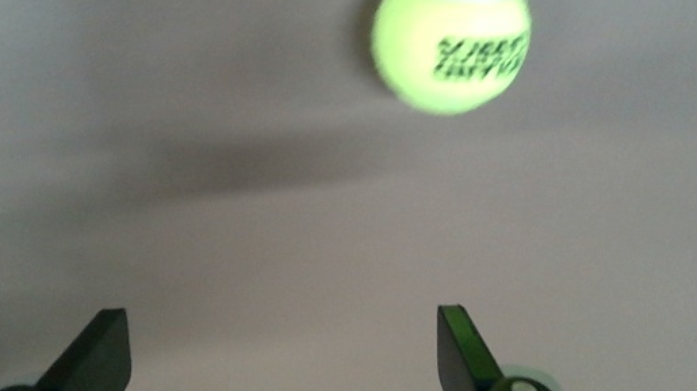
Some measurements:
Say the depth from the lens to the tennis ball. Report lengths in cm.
20.8
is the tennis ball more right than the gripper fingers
yes
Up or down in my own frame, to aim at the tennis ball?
up
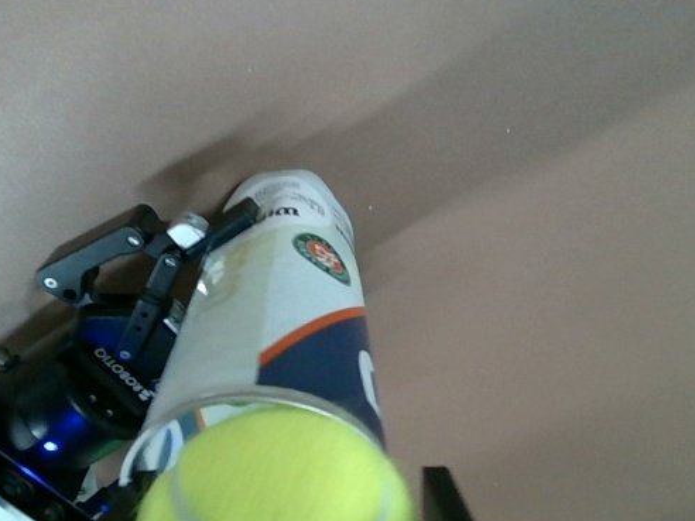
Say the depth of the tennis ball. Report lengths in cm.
11.3
